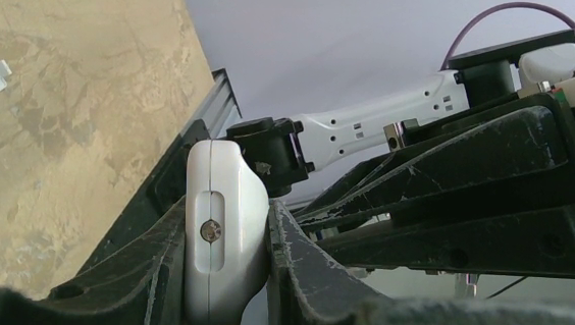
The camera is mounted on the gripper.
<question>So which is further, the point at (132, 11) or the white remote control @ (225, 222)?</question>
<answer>the point at (132, 11)</answer>
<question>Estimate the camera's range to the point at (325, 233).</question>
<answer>7.5 inches</answer>
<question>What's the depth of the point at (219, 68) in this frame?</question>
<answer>30.6 inches</answer>
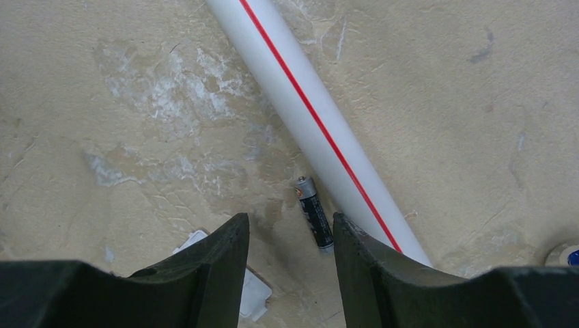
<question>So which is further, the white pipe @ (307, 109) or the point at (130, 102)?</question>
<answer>the point at (130, 102)</answer>
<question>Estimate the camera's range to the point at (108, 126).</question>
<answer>5.9 inches</answer>
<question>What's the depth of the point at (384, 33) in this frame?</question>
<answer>5.9 inches</answer>
